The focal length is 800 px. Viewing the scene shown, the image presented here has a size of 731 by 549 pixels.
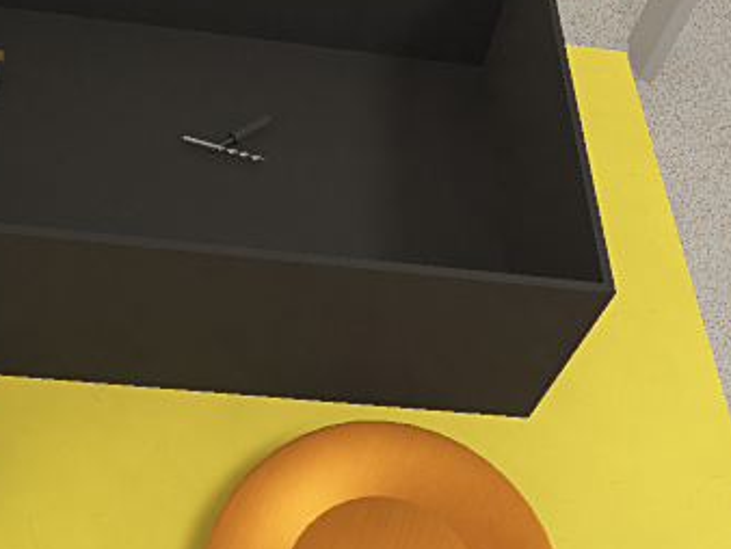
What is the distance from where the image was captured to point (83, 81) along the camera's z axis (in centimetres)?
54.6

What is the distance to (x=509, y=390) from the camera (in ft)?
1.368

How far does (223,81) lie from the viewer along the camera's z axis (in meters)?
0.566

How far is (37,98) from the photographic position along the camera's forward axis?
530mm

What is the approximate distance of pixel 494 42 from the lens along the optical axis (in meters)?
0.592
